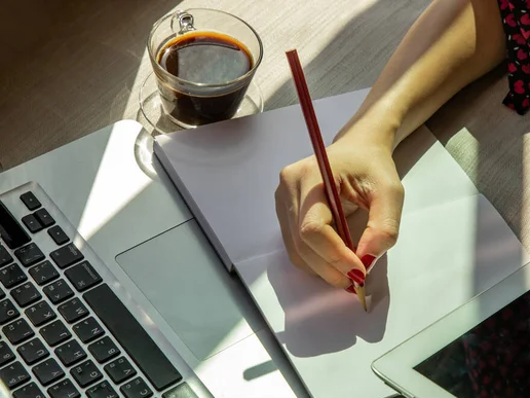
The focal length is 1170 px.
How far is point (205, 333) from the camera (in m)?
0.742
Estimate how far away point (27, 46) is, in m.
0.865
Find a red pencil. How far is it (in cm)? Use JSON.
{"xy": [323, 160], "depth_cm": 74.2}
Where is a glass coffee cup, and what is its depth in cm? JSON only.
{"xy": [202, 64], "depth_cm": 83.4}
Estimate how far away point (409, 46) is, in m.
0.891
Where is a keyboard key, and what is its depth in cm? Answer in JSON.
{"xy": [133, 337], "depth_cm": 72.1}
